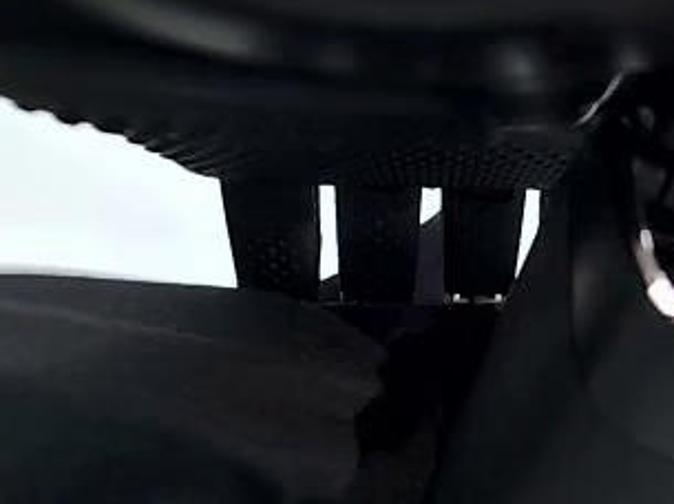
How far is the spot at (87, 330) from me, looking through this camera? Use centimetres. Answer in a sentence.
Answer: The camera is 13.2 cm from the spot at (87, 330).
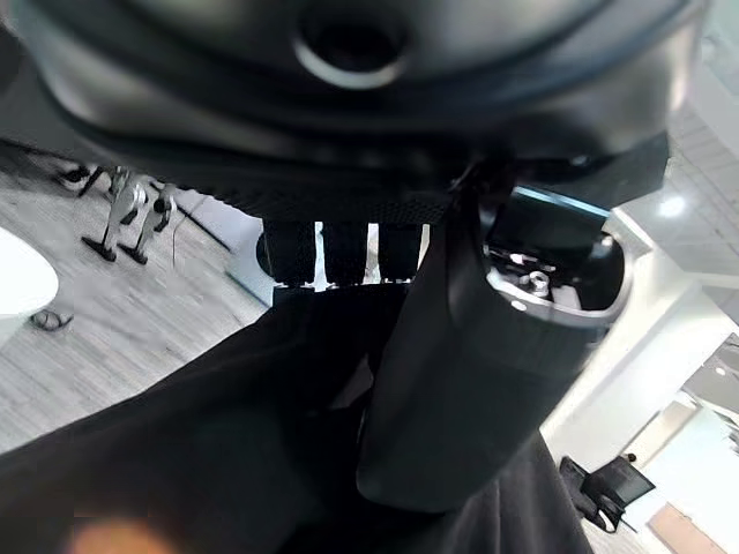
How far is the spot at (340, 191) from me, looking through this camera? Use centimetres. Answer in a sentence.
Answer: The camera is 7.7 cm from the spot at (340, 191).
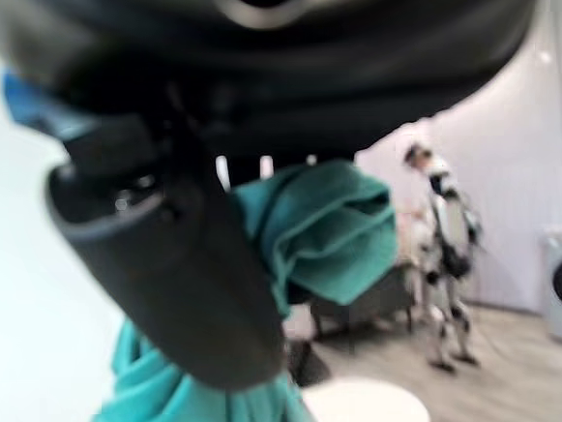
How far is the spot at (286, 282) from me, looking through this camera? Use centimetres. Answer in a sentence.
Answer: The camera is 8.2 cm from the spot at (286, 282).
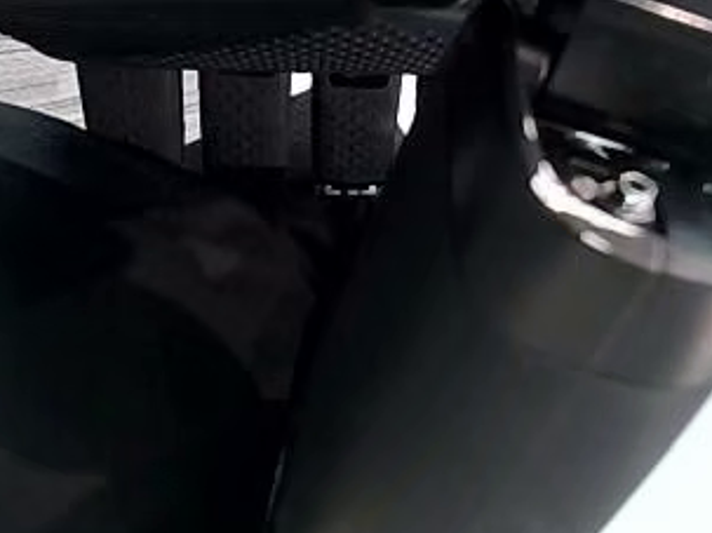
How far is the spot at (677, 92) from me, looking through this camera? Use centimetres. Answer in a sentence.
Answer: The camera is 6.4 cm from the spot at (677, 92).
